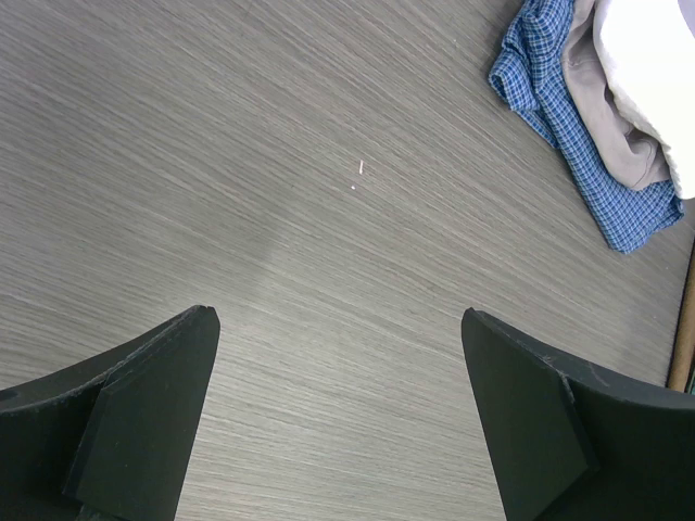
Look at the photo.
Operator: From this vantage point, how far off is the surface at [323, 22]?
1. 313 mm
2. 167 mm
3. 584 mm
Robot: 1
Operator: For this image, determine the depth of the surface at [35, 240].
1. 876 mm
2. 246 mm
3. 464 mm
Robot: 2
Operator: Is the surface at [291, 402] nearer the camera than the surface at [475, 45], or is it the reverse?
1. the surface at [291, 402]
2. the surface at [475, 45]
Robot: 1
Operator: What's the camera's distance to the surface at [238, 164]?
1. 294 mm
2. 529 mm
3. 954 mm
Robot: 1
